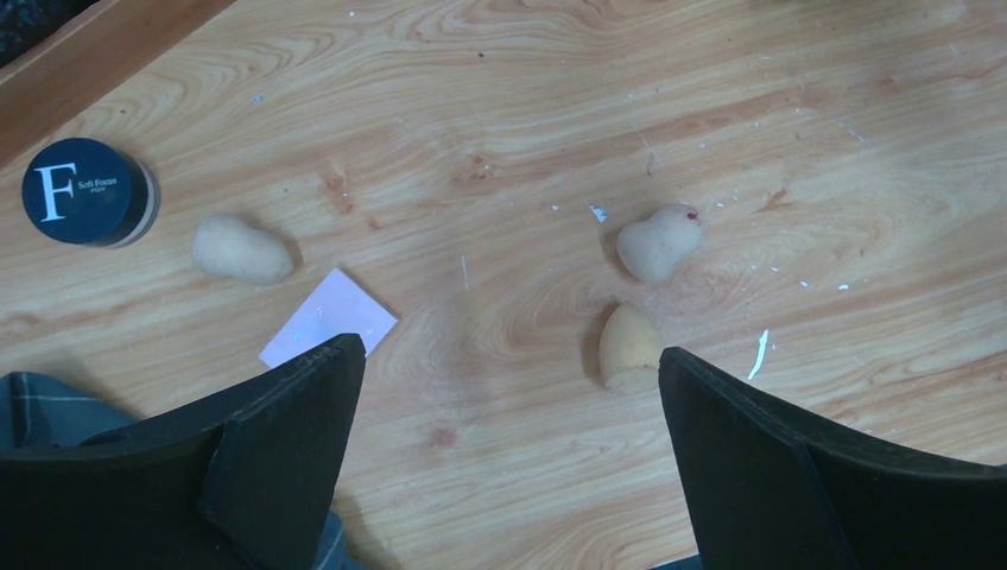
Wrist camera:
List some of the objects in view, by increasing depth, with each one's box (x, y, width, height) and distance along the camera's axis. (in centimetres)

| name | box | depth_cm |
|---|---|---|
| dark blue cloth | [0, 372, 362, 198] | 29.5 |
| dark blue round jar | [23, 138, 136, 109] | 29.7 |
| pink paper square | [259, 270, 138, 98] | 31.3 |

